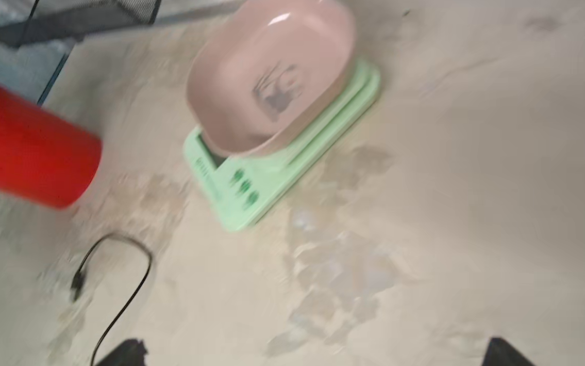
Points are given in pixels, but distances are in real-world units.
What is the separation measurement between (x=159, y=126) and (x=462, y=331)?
1.282 ft

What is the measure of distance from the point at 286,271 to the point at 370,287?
0.072 m

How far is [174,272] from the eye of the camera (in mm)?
350

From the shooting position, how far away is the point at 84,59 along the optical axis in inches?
24.67

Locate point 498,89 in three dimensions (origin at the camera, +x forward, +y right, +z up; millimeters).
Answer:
(258, 161, 68)

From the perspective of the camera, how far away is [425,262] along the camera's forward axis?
0.242m

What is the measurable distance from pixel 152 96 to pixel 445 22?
37.5 centimetres

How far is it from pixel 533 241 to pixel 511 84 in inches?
4.46

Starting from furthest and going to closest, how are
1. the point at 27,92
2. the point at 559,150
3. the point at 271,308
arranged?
1. the point at 27,92
2. the point at 271,308
3. the point at 559,150

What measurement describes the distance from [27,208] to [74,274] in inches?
7.72

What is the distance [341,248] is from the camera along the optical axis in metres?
0.276

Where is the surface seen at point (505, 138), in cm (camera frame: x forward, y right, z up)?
(24.3, 15.7, 3.0)

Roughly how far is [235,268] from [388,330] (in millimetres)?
143

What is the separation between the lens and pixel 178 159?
0.409 m

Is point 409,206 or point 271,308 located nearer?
point 409,206

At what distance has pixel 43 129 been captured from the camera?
0.429m

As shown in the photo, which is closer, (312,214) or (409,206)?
(409,206)

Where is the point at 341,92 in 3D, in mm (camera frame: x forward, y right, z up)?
(282, 42, 70)

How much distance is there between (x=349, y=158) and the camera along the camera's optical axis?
0.300 metres

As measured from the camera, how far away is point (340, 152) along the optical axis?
30.7cm

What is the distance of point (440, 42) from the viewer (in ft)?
0.973

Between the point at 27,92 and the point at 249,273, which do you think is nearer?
the point at 249,273

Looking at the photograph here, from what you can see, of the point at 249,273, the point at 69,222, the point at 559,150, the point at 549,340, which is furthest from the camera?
the point at 69,222
